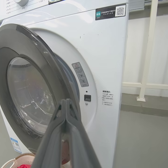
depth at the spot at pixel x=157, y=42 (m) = 0.990
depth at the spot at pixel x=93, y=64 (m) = 0.321
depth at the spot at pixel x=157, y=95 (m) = 1.219
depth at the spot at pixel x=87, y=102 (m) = 0.385
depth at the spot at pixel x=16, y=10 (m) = 0.338
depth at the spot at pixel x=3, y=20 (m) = 0.362
